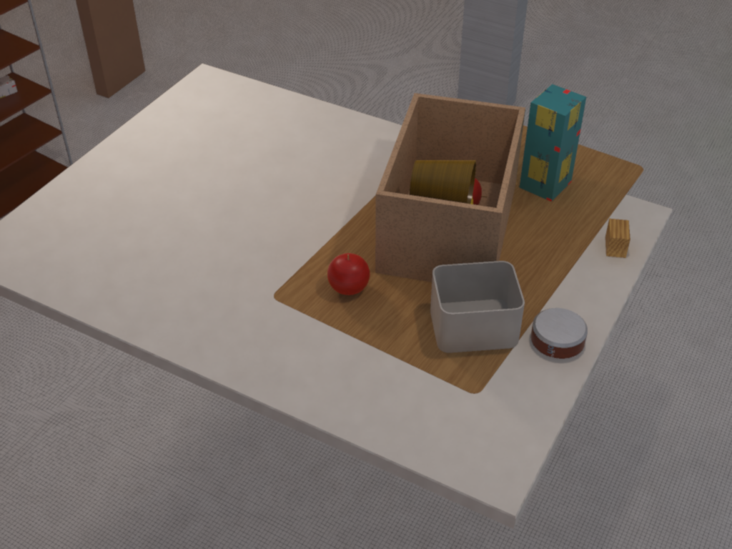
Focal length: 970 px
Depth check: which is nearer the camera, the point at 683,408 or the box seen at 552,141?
the box seen at 552,141
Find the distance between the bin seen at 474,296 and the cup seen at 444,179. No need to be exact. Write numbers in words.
twenty centimetres
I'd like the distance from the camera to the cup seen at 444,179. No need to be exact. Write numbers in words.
one hundred fifty-seven centimetres
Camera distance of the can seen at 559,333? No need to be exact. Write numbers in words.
one hundred fifty centimetres
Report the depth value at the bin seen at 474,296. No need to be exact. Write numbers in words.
one hundred fifty-nine centimetres
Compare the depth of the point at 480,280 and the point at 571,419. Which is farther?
the point at 571,419
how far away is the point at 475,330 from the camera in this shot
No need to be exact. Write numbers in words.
one hundred forty-nine centimetres
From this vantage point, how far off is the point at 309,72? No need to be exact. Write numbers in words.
three hundred fifty-nine centimetres
